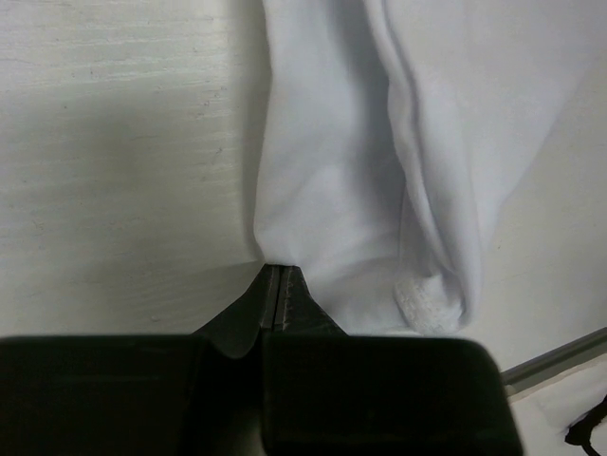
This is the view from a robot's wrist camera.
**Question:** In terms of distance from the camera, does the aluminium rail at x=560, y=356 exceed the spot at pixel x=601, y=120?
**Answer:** yes

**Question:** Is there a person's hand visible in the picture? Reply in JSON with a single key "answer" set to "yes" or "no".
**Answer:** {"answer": "no"}

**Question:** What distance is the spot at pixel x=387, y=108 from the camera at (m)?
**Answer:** It's about 0.141 meters away.

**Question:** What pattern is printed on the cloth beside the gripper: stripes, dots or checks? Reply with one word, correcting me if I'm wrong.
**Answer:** Plain

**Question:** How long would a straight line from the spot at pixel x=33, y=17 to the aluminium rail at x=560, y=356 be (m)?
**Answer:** Roughly 0.387 meters in a straight line.

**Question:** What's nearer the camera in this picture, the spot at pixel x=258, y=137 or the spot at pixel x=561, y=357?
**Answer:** The spot at pixel x=258, y=137 is nearer.

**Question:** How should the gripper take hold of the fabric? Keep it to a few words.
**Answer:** Pinch a loose edge gently

